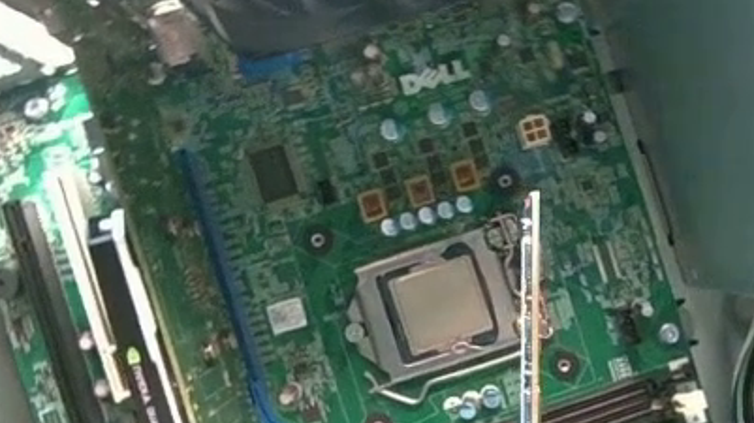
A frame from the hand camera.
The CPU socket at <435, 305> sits 28.1 centimeters from the camera.
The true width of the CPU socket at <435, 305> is 5.5 centimeters.
